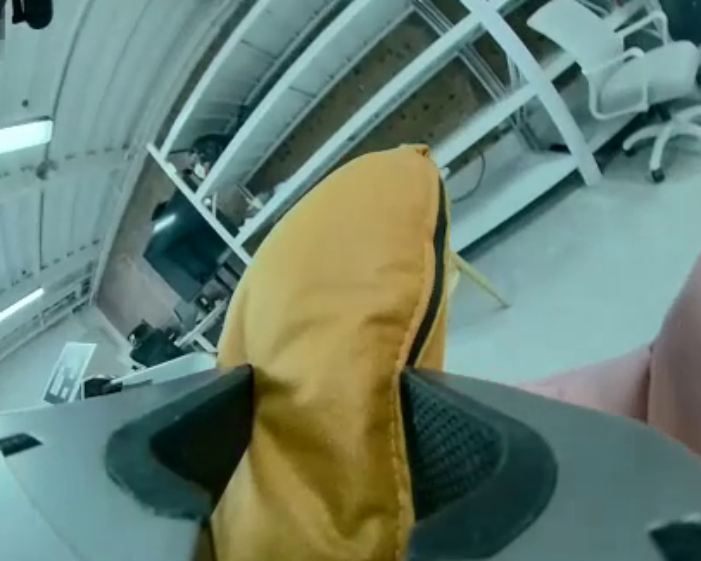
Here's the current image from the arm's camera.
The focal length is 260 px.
**Distance of point (254, 63) relative to point (239, 192)?
A: 1.9 feet B: 3.5 feet C: 1.0 feet**
B

**I need to know which of point (239, 192) and point (254, 63) is farther from the camera.
A: point (239, 192) B: point (254, 63)**
A

**Has point (366, 83) got more than 4 feet of space between it and the camera?
A: No B: Yes**
B

**How far off is point (227, 185) from whoever took this picture?
A: 1.5 feet B: 5.8 feet C: 3.0 feet**
B

